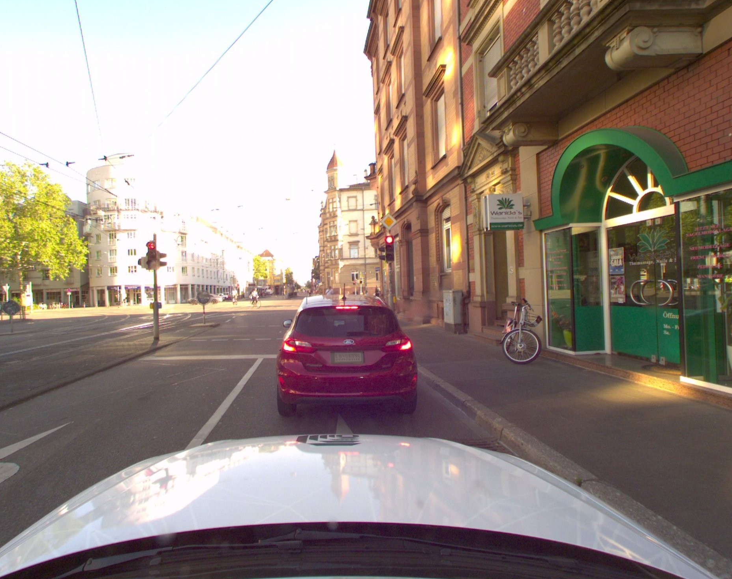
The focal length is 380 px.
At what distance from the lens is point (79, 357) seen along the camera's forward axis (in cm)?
806

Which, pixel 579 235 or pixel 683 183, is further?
pixel 579 235

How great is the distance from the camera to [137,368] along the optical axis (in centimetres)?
720

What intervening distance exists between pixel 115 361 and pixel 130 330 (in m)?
8.65

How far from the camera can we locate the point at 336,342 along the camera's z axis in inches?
167

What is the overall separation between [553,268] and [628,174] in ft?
6.15

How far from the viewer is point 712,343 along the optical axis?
17.6 ft

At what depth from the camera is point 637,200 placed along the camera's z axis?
6424 millimetres

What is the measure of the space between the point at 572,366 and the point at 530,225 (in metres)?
2.85

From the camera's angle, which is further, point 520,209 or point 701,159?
point 520,209

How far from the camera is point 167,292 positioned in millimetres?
64666

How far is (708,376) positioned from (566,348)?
247cm

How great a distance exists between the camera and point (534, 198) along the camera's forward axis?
7.96m

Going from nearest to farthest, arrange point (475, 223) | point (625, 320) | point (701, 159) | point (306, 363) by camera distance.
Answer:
point (306, 363)
point (701, 159)
point (625, 320)
point (475, 223)

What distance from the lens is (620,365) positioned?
22.1ft

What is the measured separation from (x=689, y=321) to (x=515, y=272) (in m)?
3.74

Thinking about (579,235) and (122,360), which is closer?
(122,360)

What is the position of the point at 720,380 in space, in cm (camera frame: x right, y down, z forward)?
(424, 109, 520)

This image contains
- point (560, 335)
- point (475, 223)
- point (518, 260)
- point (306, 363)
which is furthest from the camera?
point (475, 223)

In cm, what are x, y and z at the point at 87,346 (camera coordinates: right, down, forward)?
(-805, 162, 1013)

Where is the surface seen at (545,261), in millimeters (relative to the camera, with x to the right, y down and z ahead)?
(3387, -541, 7847)

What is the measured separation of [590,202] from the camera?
7.11 m

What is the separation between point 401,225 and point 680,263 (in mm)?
12870
